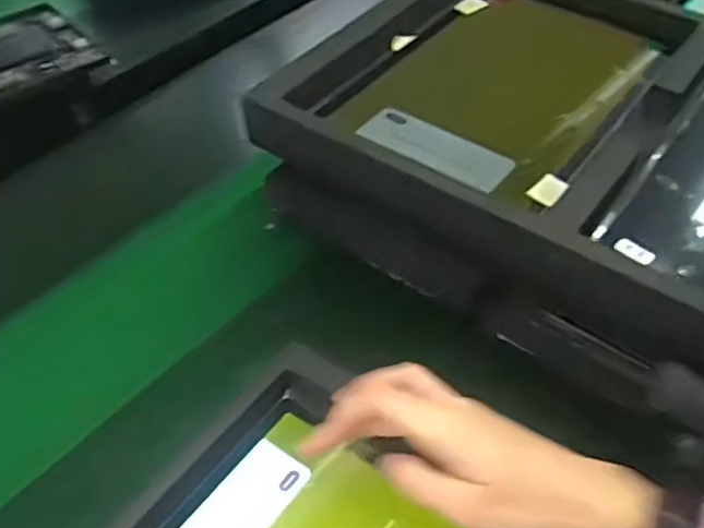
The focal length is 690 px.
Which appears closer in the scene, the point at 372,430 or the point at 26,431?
the point at 372,430

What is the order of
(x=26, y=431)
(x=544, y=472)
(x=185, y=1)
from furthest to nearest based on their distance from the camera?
(x=185, y=1), (x=26, y=431), (x=544, y=472)

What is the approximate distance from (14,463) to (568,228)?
1.387 feet

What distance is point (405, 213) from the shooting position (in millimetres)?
440

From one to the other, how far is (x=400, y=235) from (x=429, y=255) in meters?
0.024

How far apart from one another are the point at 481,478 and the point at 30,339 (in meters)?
0.398

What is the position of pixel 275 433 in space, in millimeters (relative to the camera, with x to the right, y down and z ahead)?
(-47, 107, 419)

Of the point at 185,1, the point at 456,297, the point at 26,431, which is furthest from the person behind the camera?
the point at 185,1

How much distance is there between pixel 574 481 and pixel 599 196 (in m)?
0.173

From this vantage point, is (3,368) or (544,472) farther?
(3,368)

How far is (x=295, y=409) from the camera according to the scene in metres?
0.436

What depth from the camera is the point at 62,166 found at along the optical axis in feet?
2.274

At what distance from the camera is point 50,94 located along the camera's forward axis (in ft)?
2.278

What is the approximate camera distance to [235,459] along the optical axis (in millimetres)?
407

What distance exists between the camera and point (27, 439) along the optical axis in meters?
0.511

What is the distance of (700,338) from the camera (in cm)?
35.4

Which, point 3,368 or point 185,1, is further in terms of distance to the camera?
point 185,1

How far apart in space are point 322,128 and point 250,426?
0.191m

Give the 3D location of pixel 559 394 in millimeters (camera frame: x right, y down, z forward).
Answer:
(142, 91, 462)

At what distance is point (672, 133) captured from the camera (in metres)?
0.475

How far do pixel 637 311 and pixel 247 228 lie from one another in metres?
0.328

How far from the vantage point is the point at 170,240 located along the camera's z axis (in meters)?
0.574

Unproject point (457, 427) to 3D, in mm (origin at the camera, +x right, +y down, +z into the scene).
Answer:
(48, 74, 302)
